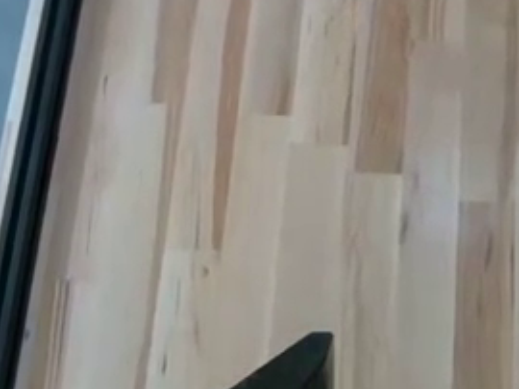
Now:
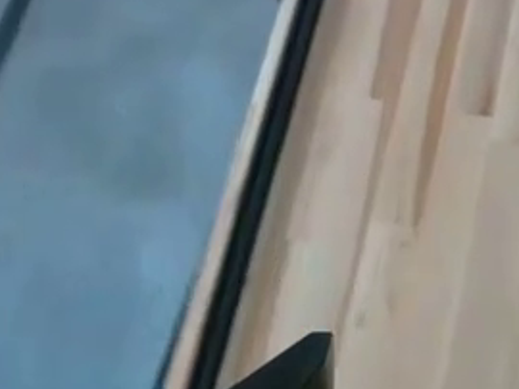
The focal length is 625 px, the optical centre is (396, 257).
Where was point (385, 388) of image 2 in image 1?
out of view
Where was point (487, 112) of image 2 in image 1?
[285, 111]
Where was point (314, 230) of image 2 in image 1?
[99, 265]
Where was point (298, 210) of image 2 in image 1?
[78, 244]
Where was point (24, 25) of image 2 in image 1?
out of view
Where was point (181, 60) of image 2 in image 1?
out of view
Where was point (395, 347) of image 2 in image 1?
out of view
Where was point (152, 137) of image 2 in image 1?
out of view
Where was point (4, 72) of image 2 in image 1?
out of view
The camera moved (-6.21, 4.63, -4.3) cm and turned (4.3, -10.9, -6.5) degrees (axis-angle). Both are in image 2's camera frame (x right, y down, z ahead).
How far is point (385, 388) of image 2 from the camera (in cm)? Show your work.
In image 1: out of view, so can't triangulate
Depth ≈ 49.7 cm
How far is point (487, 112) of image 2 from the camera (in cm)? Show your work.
In image 1: (285, 111)
Lens distortion: small
With the camera's turn undone = (285, 111) rotated by (-4.3, 10.9, 6.5) degrees = (420, 157)
Disparity in x = 420 − 487 = -67 px
Pixels from centre = 420 − 396 = 24 px
Depth = (focal length × move right − pixels from centre × move ahead) ÷ disparity = (625 × (-6.21) − 24 × (-4.3)) ÷ (-67) = (-3881.25 − (-103.2)) ÷ (-67) = -3778.05 ÷ (-67) = 56.4 cm
